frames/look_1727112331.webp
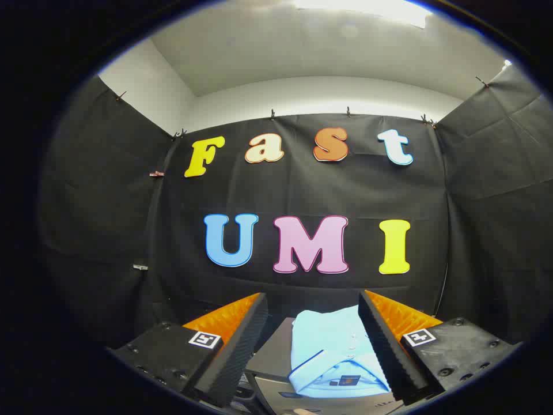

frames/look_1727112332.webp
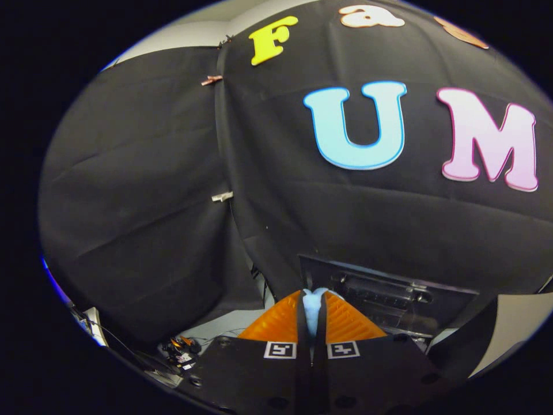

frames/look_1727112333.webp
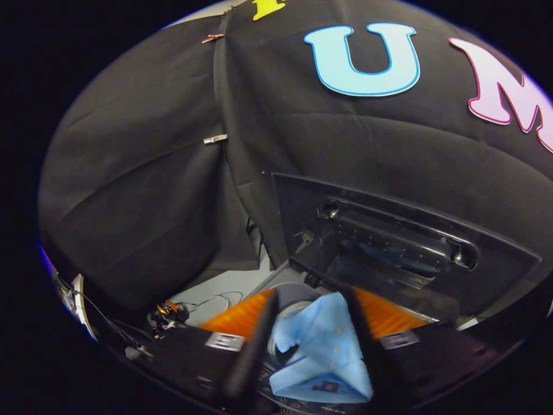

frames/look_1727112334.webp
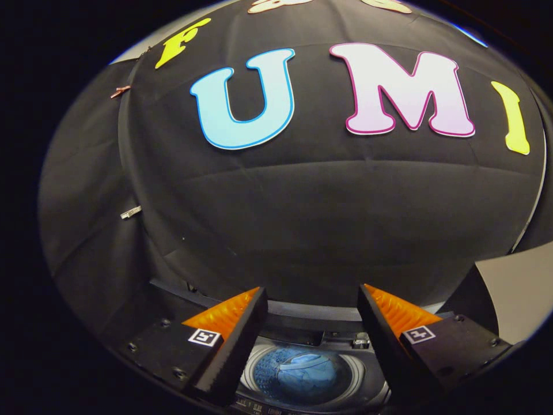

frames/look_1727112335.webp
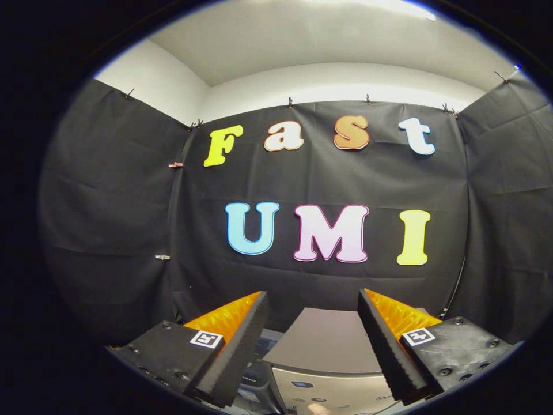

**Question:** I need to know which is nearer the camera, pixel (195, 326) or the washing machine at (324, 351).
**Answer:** Pixel (195, 326)

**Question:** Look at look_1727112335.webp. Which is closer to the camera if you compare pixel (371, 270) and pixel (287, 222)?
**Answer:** Pixel (371, 270)

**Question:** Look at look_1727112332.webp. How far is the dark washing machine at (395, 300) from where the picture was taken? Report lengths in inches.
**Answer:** About 9.5 inches

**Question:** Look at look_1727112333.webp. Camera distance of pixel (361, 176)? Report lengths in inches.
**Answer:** About 19.7 inches

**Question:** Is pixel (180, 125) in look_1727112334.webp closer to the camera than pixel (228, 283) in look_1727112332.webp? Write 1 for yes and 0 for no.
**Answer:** 1

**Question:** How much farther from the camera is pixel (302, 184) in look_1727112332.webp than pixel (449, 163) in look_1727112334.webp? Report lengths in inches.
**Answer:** 15.5 inches

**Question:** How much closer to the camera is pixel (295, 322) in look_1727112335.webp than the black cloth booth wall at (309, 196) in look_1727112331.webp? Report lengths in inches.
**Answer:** 18.8 inches

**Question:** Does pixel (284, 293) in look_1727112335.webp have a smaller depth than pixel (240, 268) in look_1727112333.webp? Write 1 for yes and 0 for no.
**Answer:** 1

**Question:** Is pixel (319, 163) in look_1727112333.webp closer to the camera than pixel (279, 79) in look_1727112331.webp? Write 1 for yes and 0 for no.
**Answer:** 1

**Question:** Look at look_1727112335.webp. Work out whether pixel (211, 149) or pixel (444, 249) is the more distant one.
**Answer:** Pixel (211, 149)

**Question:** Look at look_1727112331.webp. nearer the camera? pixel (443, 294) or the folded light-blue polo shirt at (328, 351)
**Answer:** The folded light-blue polo shirt at (328, 351)

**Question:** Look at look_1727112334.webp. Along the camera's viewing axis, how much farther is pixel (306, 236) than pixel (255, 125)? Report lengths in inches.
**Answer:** About 4.1 inches

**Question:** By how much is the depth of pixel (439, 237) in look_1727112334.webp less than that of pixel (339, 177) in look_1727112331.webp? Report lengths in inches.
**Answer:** 19.5 inches

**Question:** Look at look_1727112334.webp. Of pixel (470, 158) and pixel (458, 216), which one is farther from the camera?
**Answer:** Pixel (458, 216)

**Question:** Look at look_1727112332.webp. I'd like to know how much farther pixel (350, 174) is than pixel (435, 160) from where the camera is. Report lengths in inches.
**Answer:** About 7.9 inches

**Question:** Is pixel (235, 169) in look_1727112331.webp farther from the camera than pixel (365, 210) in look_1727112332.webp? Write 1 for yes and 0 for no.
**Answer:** 1

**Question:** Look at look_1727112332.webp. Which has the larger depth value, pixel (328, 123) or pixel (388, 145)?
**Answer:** Pixel (328, 123)

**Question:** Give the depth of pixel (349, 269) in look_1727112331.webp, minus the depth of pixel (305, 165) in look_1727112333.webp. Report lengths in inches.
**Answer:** 3.9 inches

